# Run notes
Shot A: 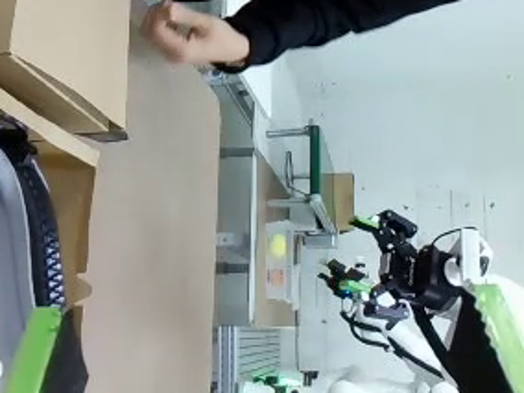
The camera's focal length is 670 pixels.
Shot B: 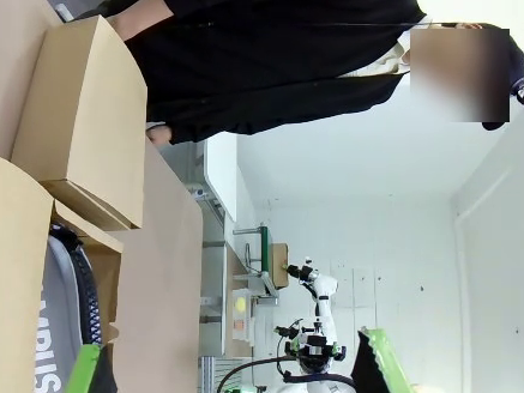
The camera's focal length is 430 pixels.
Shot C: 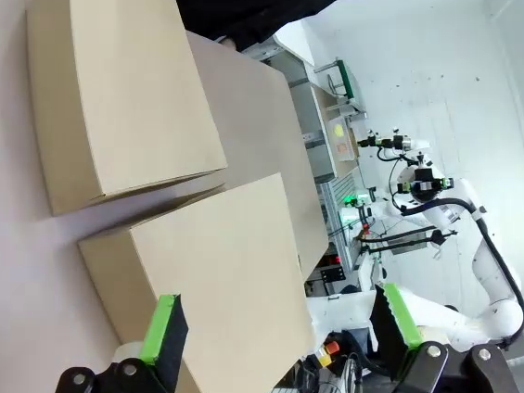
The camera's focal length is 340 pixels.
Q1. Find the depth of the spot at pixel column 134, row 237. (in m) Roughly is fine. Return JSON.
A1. {"estimate_m": 0.3}

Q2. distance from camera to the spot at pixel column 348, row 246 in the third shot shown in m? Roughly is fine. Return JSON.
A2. {"estimate_m": 2.0}

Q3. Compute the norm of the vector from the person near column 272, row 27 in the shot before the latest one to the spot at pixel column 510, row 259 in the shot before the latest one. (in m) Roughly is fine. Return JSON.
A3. {"estimate_m": 2.8}

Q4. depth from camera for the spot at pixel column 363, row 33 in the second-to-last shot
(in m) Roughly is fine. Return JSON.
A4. {"estimate_m": 0.8}

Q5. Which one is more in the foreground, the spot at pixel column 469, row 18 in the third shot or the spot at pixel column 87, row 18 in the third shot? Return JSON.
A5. {"estimate": "spot at pixel column 87, row 18 in the third shot"}

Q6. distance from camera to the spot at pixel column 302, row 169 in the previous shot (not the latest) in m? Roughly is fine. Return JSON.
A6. {"estimate_m": 3.5}

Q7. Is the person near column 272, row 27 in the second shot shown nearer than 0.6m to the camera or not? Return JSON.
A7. {"estimate": false}

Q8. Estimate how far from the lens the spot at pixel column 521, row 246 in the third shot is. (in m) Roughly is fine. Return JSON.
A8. {"estimate_m": 2.8}

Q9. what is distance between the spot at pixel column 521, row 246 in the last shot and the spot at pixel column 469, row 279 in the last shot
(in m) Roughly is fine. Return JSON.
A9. {"estimate_m": 0.7}

